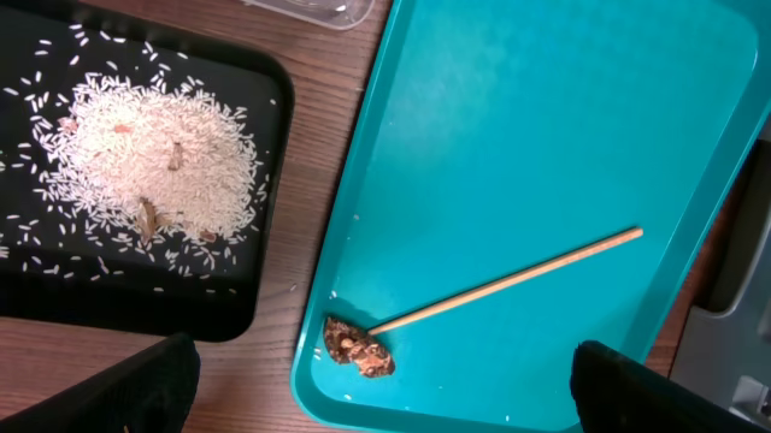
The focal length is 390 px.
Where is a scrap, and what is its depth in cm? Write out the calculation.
Position in the image: (359, 347)
Endpoints: (323, 333), (394, 368)
Span in pixels = √((394 − 323)² + (368 − 333)²) = 79 px
Real span ≈ 6.3 cm
Depth = focal length × real span / span in pixels = 390 × 6.3 / 79 = 31.1 cm
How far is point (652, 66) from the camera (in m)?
0.293
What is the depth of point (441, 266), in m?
0.310
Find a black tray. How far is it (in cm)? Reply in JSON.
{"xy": [227, 303], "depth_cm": 28.8}
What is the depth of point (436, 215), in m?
0.298
